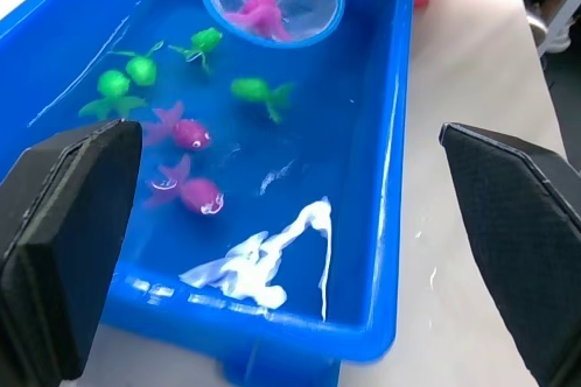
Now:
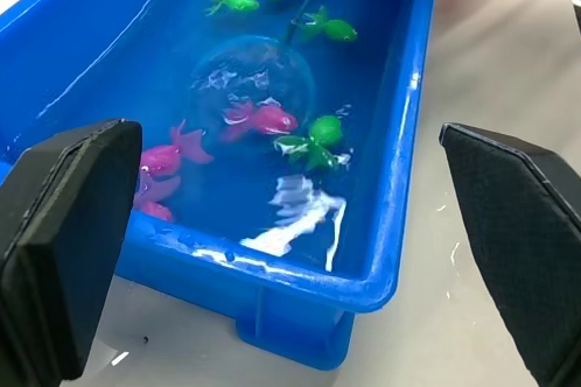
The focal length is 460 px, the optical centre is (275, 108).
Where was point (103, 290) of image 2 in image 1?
on the gripper
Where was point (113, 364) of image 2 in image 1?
out of view
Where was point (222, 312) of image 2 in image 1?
[208, 354]
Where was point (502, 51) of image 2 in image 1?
[468, 74]
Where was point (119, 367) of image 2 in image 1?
out of view
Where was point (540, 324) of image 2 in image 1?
on the gripper
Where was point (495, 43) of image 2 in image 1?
[461, 65]
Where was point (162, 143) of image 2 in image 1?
hidden
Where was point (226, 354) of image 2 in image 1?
out of view
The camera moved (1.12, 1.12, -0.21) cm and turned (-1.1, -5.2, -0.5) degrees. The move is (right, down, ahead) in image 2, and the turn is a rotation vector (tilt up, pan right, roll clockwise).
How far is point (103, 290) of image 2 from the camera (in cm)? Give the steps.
Match in image 1: it moves with the camera, so can't triangulate
Estimated depth ≈ 7.5 cm
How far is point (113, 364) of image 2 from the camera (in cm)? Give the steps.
Match in image 1: out of view, so can't triangulate
Estimated depth ≈ 18.6 cm
